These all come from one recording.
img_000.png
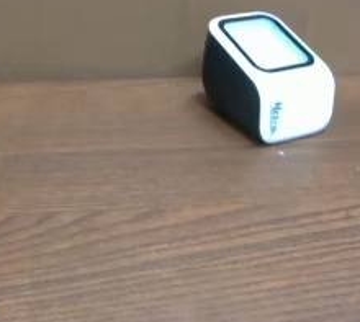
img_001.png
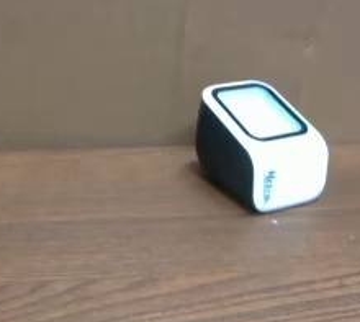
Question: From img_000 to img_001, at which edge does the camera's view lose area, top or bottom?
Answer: bottom

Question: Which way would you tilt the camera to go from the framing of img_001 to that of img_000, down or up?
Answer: down

